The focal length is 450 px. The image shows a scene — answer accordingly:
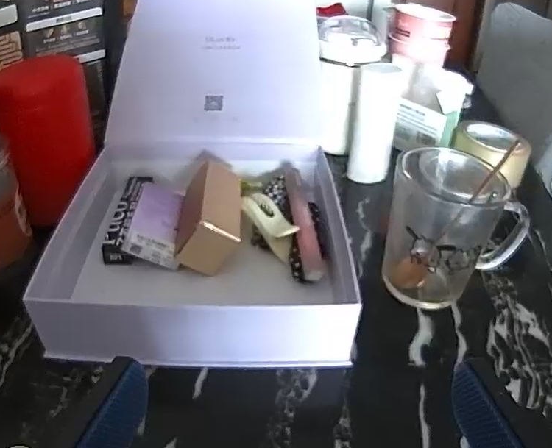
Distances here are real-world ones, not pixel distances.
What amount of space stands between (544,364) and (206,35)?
1.531 feet

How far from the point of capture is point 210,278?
360 millimetres

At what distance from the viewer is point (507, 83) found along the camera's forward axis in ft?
2.55

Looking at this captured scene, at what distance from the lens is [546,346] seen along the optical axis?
1.009 feet

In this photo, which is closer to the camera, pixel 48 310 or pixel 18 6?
pixel 48 310

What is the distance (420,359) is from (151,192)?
0.27 metres

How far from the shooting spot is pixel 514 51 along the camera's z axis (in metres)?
0.77

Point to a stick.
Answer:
(497, 171)

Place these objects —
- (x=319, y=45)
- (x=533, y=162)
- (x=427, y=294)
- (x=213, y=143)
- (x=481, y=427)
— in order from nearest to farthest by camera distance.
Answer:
(x=481, y=427), (x=427, y=294), (x=213, y=143), (x=319, y=45), (x=533, y=162)

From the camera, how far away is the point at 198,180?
0.39 metres

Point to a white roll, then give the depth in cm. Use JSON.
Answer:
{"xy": [373, 132], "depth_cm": 46.5}

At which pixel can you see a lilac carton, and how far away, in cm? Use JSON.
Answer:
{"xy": [152, 228], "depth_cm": 36.3}

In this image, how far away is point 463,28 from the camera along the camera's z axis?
340.8 centimetres

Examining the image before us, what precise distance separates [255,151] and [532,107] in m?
0.52

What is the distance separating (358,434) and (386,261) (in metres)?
0.14

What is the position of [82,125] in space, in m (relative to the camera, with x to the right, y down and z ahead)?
(-0.181, -0.092, 0.389)

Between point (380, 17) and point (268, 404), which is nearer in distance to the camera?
point (268, 404)

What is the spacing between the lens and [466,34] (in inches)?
135.04

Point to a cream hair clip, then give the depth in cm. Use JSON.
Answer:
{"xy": [266, 217], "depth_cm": 37.5}

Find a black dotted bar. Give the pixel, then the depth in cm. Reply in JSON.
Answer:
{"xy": [292, 250], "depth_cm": 36.6}

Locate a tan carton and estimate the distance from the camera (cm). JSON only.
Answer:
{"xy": [211, 221], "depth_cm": 33.7}

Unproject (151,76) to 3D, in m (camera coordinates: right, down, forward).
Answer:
(-0.134, -0.158, 0.456)

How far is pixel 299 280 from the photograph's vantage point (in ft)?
1.17
